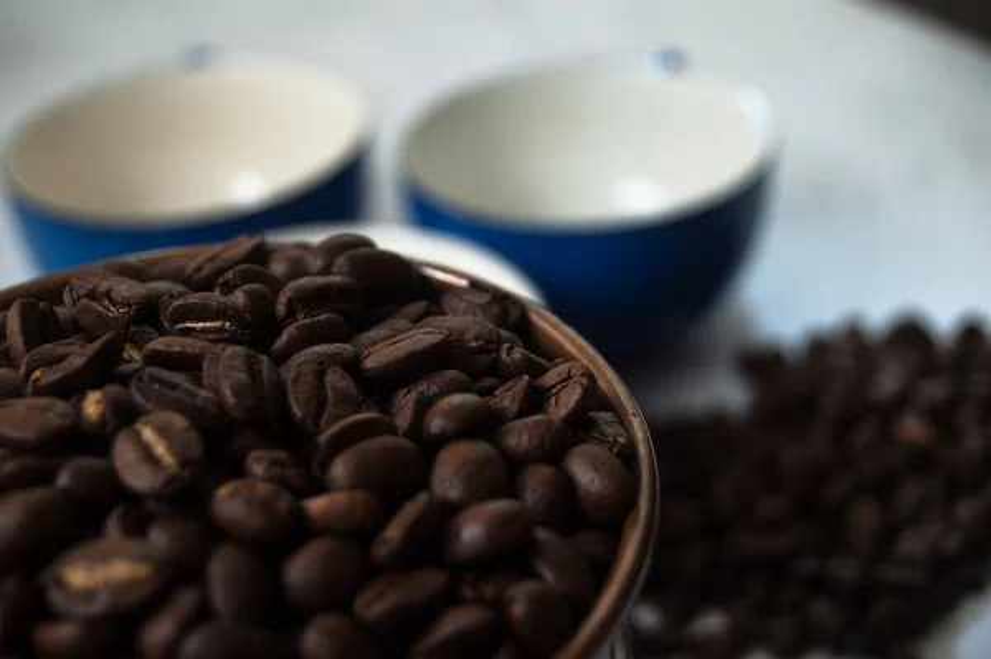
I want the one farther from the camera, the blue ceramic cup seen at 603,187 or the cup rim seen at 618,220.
The blue ceramic cup
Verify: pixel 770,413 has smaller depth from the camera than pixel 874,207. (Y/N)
Y
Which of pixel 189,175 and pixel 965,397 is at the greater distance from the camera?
Pixel 189,175
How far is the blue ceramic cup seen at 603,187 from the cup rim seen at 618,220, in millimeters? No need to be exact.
58 mm
